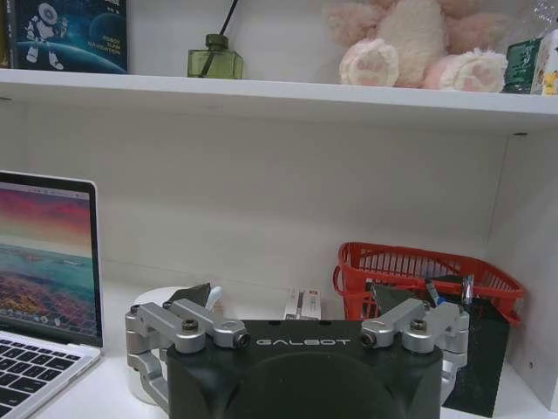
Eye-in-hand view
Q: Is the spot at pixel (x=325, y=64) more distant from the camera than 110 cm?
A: no
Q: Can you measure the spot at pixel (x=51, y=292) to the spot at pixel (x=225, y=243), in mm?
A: I'd say 337 mm.
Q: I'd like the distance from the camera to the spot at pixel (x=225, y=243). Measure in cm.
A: 69.7 cm, roughly.
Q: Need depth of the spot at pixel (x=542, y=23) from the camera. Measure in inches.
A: That's 16.5 in.
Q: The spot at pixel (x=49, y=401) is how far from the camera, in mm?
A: Around 337 mm.
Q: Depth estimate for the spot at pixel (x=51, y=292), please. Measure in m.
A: Estimated at 0.408 m.
